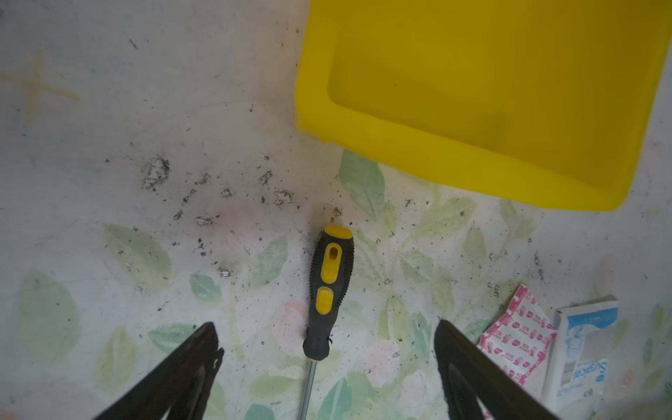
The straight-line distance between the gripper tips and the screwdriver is 5 cm.
